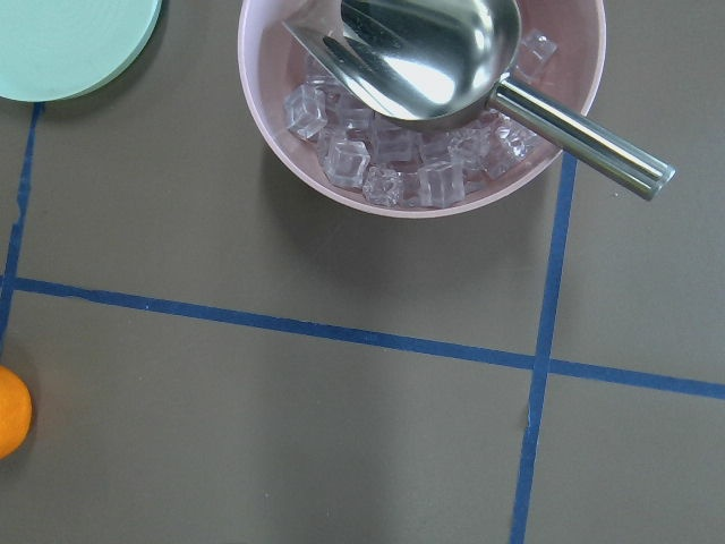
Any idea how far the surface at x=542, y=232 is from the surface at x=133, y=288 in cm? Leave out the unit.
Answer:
30.0
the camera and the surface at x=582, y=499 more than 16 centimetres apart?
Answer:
Yes
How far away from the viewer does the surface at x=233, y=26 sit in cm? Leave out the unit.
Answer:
39.2
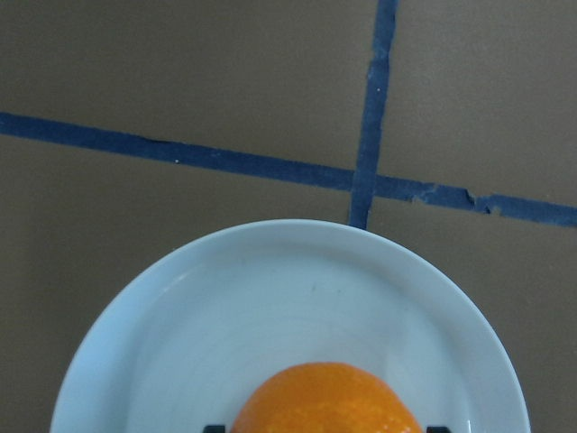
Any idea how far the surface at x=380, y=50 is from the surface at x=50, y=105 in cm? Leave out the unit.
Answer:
15.1
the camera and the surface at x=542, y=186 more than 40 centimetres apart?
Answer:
No
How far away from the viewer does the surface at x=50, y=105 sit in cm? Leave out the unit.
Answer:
18.4
